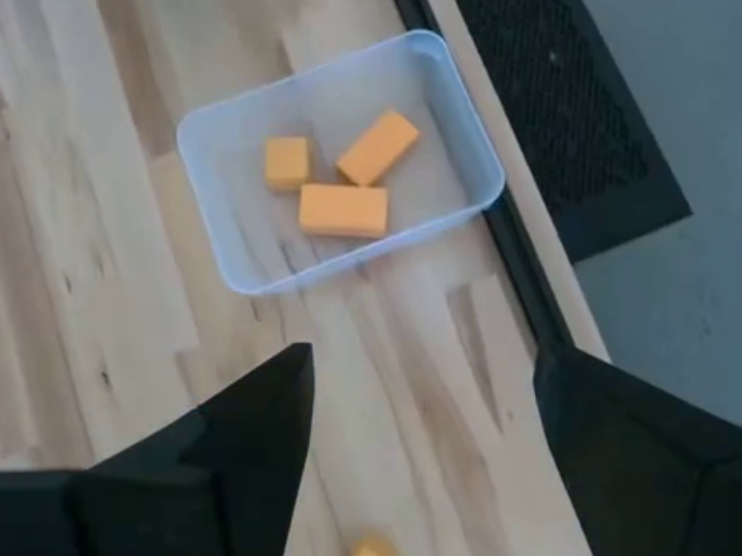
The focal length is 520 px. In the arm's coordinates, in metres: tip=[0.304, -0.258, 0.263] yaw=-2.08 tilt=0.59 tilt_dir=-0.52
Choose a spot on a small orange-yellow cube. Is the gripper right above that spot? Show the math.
Small orange-yellow cube: pixel (289, 154)
Spot straight below the gripper: (387, 386)
Gap right in the image ≈ -0.069 m
Gap up in the image ≈ 0.158 m
Image right, in the arm's axes = (cos(yaw), sin(yaw)) = (cos(-2.08), sin(-2.08)) = (-0.487, -0.873)
Image up, in the arm's axes = (-sin(yaw), cos(yaw)) = (0.873, -0.487)
Move = gap right × image right + gap up × image up = -0.069 × (-0.487, -0.873) + 0.158 × (0.873, -0.487) = (0.172, -0.017) m
New position = tip + move = (0.304, -0.258) + (0.172, -0.017) = (0.476, -0.275) m
Distance to move = √(0.172² + (-0.017)²) = 0.173 m
Lined up (within 0.02 m)? 0.173 ≥ 0.02, so no
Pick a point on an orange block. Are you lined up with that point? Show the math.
Orange block: pixel (385, 143)
Spot straight below the gripper: (387, 386)
Gap right in the image ≈ -0.001 m
Gap up in the image ≈ 0.174 m
Image right, in the arm's axes = (cos(yaw), sin(yaw)) = (cos(-2.08), sin(-2.08)) = (-0.487, -0.873)
Image up, in the arm's axes = (-sin(yaw), cos(yaw)) = (0.873, -0.487)
Move = gap right × image right + gap up × image up = -0.001 × (-0.487, -0.873) + 0.174 × (0.873, -0.487) = (0.152, -0.084) m
New position = tip + move = (0.304, -0.258) + (0.152, -0.084) = (0.456, -0.342) m
Distance to move = √(0.152² + (-0.084)²) = 0.174 m
Lined up (within 0.02 m)? 0.174 ≥ 0.02, so no
